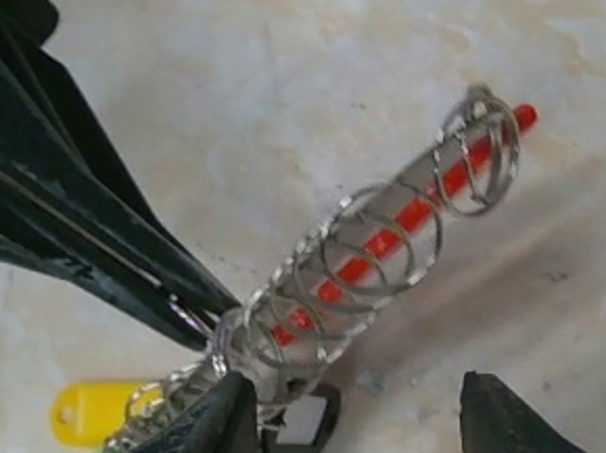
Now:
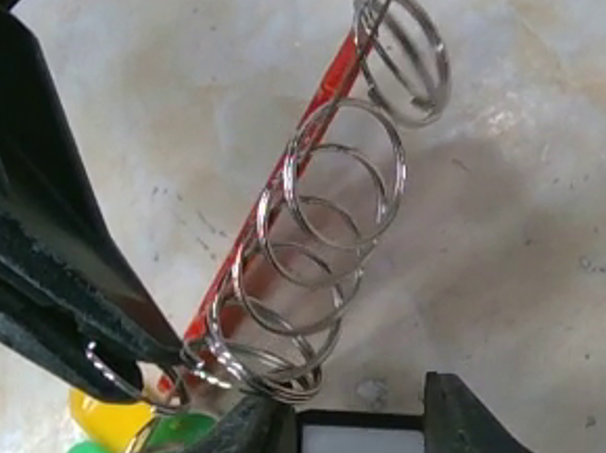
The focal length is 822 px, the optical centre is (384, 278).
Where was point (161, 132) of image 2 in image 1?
[155, 174]
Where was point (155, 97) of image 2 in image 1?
[146, 143]
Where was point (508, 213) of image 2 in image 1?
[471, 235]
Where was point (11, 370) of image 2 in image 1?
[9, 390]
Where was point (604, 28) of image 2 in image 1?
[535, 96]
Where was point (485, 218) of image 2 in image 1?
[453, 239]
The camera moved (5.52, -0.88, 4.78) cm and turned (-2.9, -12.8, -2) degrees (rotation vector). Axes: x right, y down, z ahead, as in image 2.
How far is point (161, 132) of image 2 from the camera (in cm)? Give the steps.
In image 1: (155, 174)
Lens distortion: small
Without the rotation = (155, 174) rotated by (2.9, 12.8, 2) degrees = (348, 131)
Parallax in x = 348 − 161 = 187 px
Pixels from centre = 348 − 384 = -36 px
Depth = (focal length × move right − pixels from centre × move ahead) / parallax = (822 × 5.52 − (-36) × 4.78) / 187 = (4537.44 − (-172.08)) / 187 = 4709.52 / 187 = 25.2 cm
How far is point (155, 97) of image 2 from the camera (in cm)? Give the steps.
In image 1: (146, 143)
Lens distortion: small
Without the rotation = (146, 143) rotated by (2.9, 12.8, 2) degrees = (340, 101)
Parallax in x = 340 − 155 = 185 px
Pixels from centre = 340 − 384 = -44 px
Depth = (focal length × move right − pixels from centre × move ahead) / parallax = (822 × 5.52 − (-44) × 4.78) / 185 = (4537.44 − (-210.32)) / 185 = 4747.76 / 185 = 25.7 cm
